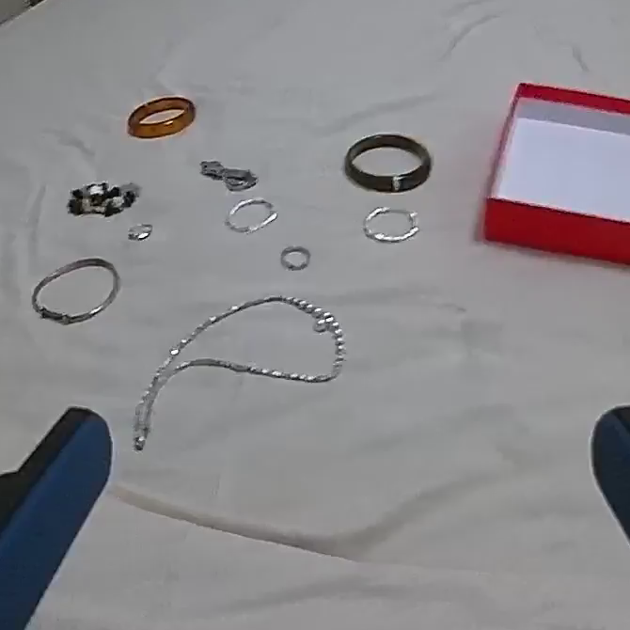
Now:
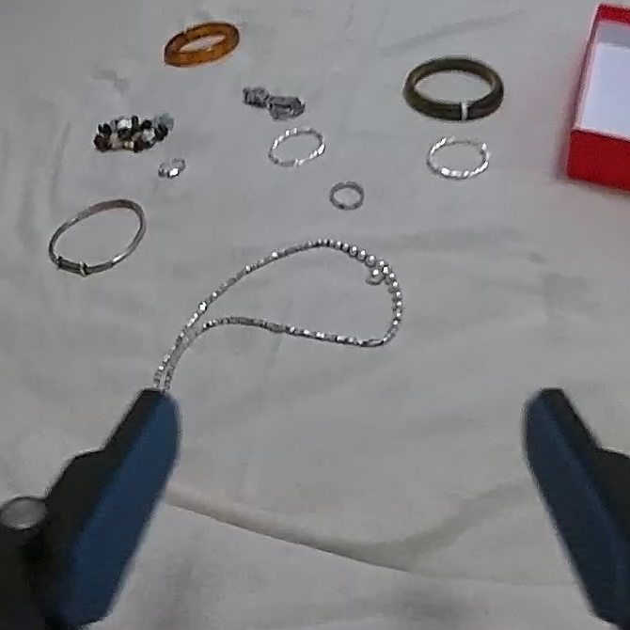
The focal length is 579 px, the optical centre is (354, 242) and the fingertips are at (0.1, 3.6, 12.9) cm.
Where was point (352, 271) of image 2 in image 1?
[301, 321]
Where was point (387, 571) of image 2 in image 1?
[340, 560]
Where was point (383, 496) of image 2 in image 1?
[330, 501]
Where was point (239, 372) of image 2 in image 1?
[208, 405]
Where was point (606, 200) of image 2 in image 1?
[518, 258]
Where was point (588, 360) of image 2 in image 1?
[499, 390]
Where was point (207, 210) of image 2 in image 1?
[173, 269]
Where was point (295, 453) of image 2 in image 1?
[259, 468]
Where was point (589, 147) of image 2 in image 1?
[503, 213]
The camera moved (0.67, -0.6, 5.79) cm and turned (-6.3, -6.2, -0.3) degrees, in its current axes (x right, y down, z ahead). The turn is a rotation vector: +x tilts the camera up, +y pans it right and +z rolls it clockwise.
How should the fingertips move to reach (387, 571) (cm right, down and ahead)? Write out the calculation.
Match in image 1: (340, 560)
Lens distortion: significant, but it mostly cancels in the depth
With the camera's turn undone = (340, 560) rotated by (6.3, 6.2, 0.3) degrees = (401, 482)
Shift in y = 482 - 571 = -89 px
Pixels from centre = 482 - 242 = 240 px
Depth = (focal length * move down - pixels from centre * move ahead) / shift = (579 * (-0.6) - 240 * 5.79) / (-89) = (-347.4 - 1389.6) / (-89) = -1737 / (-89) = 19.5 cm
Right of the camera: about 1.3 cm
Down from the camera: about 12.5 cm
Offset = (right, down, depth) - fingertips = (1.3, 12.5, 19.5) - (0.1, 3.6, 12.9) = (1.2, 8.9, 6.6) cm
Between the fingers? no
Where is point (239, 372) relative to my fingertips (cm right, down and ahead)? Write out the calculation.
Match in image 1: (208, 405)
Lens distortion: too large to triangulate
Depth: about 27.3 cm
Right of the camera: about -5.6 cm
Down from the camera: about 6.4 cm
Offset = (right, down, depth) - fingertips = (-5.6, 6.4, 27.3) - (0.1, 3.6, 12.9) = (-5.7, 2.8, 14.4) cm
Between the fingers? no
